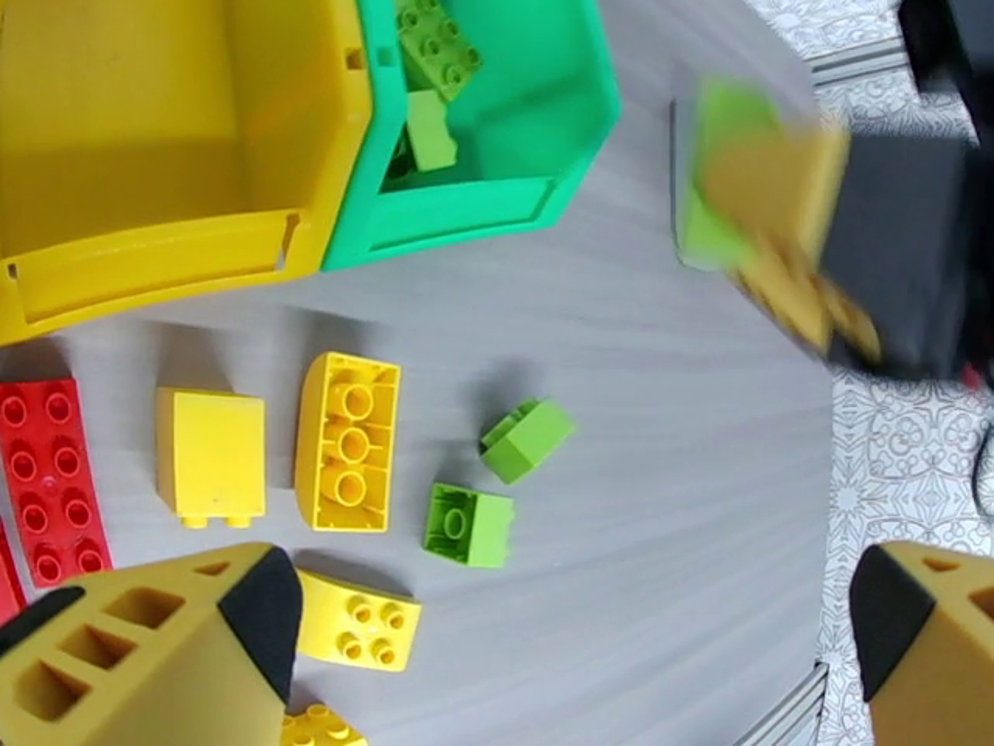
Question: Which way should the camera pan to push the yellow bin at column 160, row 83 out of the frame as quickly as possible: left or right?
Answer: Right

Question: From the camera's view, which side of the yellow brick at column 213, row 477, right or left, is farther from the gripper?
Answer: Left

